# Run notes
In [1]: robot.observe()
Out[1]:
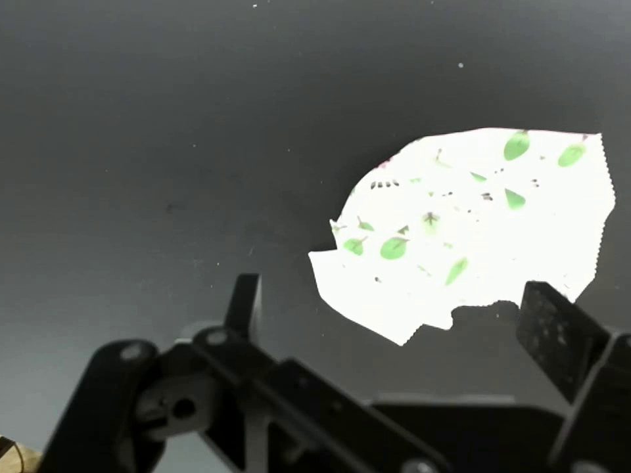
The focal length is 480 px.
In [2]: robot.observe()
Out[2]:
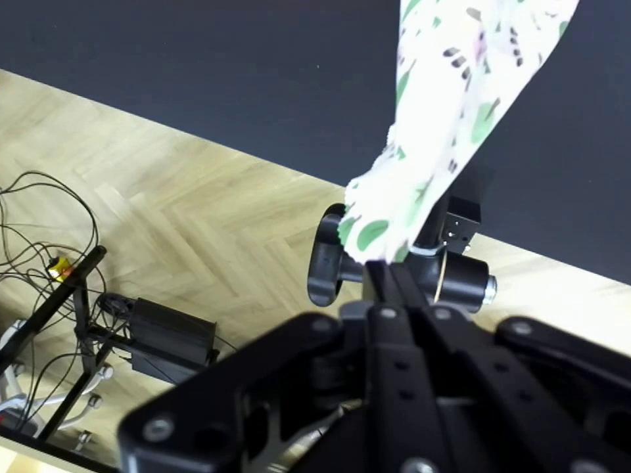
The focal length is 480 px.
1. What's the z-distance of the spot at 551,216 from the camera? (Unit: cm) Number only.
53.8
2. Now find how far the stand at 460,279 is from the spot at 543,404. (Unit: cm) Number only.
23.4
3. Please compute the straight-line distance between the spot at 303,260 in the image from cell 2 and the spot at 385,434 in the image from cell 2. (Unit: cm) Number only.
165.2
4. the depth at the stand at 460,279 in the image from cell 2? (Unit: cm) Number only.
31.6
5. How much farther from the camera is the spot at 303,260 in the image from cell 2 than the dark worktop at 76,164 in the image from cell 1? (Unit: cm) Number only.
137.9
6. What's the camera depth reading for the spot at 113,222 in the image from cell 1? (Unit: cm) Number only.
36.2
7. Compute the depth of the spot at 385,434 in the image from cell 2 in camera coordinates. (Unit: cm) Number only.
7.6
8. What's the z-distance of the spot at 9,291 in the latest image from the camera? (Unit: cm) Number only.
232.8
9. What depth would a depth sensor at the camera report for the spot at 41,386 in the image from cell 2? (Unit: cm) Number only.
247.8
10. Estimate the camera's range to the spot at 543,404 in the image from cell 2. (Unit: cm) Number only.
8.8
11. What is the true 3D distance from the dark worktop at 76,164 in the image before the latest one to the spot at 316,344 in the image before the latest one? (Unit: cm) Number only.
22.2
